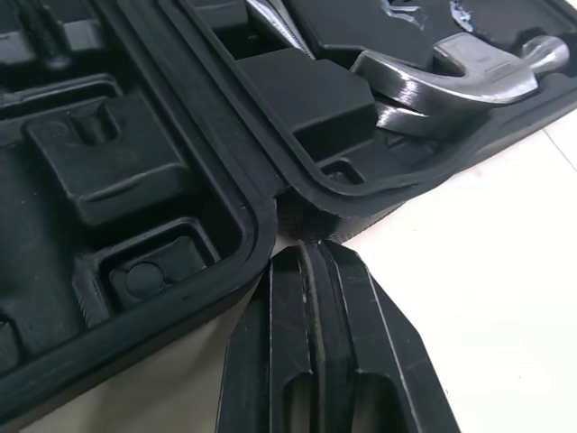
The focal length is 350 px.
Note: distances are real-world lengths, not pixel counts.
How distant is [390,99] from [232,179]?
0.222 feet

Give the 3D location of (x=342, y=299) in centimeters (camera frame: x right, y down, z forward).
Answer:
(1.0, 1.6, 6.8)

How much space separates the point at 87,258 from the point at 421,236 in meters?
0.10

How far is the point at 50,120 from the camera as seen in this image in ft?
0.29

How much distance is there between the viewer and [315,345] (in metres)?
0.06

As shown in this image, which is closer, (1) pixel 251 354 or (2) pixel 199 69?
(1) pixel 251 354

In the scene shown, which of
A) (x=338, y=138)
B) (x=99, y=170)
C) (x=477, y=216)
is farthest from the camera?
(x=477, y=216)

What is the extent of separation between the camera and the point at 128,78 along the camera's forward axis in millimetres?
103

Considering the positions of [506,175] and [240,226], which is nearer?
[240,226]

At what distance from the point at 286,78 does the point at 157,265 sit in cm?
6.8

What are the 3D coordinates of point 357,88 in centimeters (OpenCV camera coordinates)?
(2.3, -4.2, 11.5)

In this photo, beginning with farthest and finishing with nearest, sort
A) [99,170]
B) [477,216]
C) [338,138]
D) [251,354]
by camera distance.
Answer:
1. [477,216]
2. [338,138]
3. [99,170]
4. [251,354]

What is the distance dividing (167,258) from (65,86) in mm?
64

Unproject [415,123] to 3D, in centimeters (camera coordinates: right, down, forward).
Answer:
(4.3, -3.2, 12.0)

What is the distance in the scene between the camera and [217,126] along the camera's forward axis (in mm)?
93

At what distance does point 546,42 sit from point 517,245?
0.296 ft

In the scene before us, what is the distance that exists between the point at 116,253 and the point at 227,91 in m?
0.05

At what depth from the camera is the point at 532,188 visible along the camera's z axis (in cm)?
15.0

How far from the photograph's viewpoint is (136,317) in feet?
0.22

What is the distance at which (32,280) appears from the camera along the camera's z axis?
0.08 meters

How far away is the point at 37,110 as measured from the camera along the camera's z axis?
0.10 m

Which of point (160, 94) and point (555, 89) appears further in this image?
point (555, 89)

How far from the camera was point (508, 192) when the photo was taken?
0.15 metres
